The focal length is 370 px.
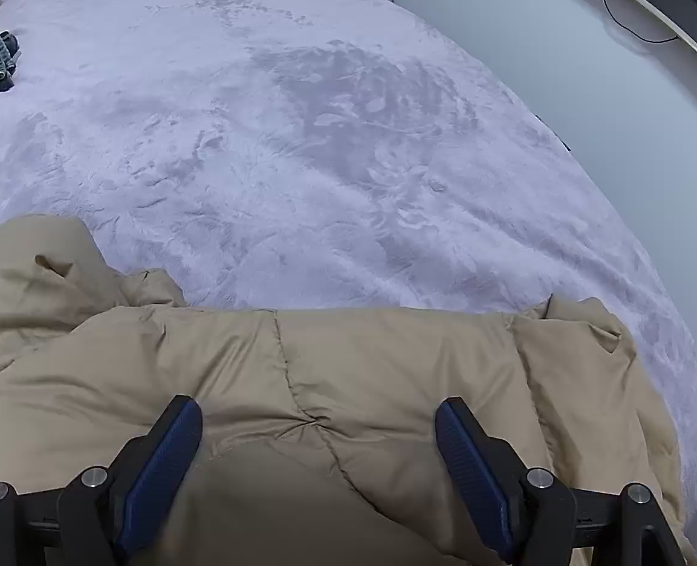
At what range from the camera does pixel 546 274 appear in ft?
1.02

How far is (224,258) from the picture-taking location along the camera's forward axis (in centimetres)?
24.3

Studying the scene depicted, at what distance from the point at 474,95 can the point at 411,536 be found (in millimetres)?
512

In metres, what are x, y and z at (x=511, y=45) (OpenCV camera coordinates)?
(0.633, -0.900, 1.128)

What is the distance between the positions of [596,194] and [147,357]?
0.51m

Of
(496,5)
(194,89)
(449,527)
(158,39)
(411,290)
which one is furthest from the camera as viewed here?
(496,5)

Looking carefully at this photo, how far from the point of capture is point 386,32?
516 millimetres

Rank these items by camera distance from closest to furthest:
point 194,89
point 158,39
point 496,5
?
point 194,89
point 158,39
point 496,5

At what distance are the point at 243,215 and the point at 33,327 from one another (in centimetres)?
16.6

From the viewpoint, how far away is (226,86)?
342mm

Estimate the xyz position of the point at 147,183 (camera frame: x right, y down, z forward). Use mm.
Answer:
(-152, -78, 253)

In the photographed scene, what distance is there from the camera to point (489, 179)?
0.36 meters

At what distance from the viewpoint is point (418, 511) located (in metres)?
0.10

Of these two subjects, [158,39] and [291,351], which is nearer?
[291,351]

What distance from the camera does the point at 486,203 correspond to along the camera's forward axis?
1.133 feet

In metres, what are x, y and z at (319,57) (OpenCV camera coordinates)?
(-0.032, -0.291, 0.424)

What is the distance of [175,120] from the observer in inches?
11.64

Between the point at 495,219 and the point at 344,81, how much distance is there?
235 mm

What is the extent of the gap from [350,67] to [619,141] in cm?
105.0

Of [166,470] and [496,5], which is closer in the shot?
[166,470]

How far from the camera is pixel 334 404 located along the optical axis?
0.12 m

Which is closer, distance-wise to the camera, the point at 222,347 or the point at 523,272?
the point at 222,347

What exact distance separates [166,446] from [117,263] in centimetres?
18.5
